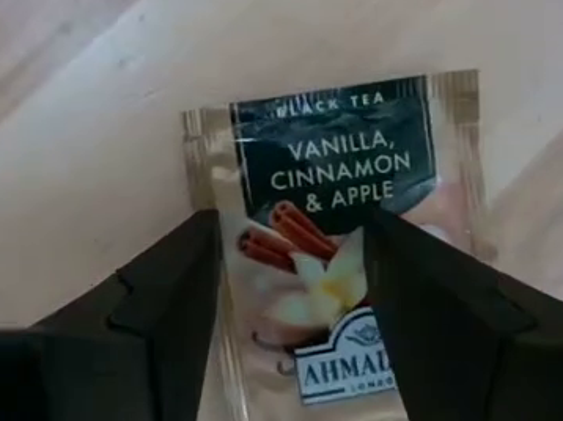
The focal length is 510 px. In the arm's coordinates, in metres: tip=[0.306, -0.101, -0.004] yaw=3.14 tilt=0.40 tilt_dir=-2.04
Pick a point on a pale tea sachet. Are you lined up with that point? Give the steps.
Pale tea sachet: pixel (346, 173)
Where the gripper would land: (294, 234)
Error right in the image ~ 0.012 m
Error up in the image ~ 0.014 m
Image right, in the arm's axes = (cos(yaw), sin(yaw)) = (cos(3.14), sin(3.14)) = (-1.000, 0.002)
Image up, in the arm's axes = (-sin(yaw), cos(yaw)) = (-0.002, -1.000)
Move = error right * image right + error up * image up = 0.012 * (-1.000, 0.002) + 0.014 * (-0.002, -1.000) = (-0.012, -0.014) m
Goal = tip + move = (0.306, -0.101) + (-0.012, -0.014) = (0.294, -0.115) m
Length of the move = sqrt((-0.012)**2 + (-0.014)**2) = 0.018 m
Lined up (within 0.02 m)? 0.018 < 0.02, so yes
